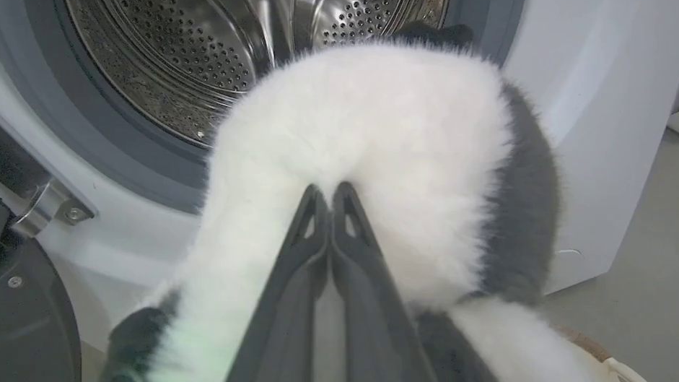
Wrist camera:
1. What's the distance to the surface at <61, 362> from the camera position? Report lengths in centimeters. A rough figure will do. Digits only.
26
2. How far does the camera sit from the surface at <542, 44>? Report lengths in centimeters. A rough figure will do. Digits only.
26
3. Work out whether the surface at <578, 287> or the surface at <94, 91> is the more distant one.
surface at <578, 287>
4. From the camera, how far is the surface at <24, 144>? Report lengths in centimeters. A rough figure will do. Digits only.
23
